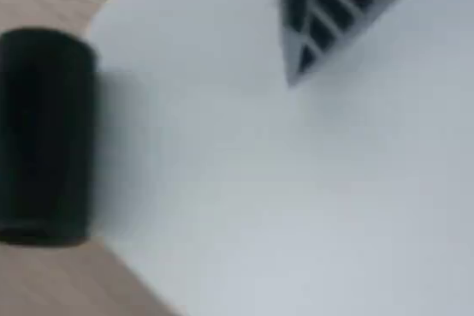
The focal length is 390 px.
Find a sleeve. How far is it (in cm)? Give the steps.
Position in the image: (38, 136)
Opposite edges: (31, 246), (47, 28)
Apparent span = sqrt((47 - 31)**2 + (246 - 28)**2) = 219 px
True span ~ 6.2 cm
Depth = focal length * true span / apparent span = 390 * 6.2 / 219 = 11.0 cm
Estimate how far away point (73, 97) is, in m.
0.111
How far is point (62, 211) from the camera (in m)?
0.104
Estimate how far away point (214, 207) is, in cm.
11.6
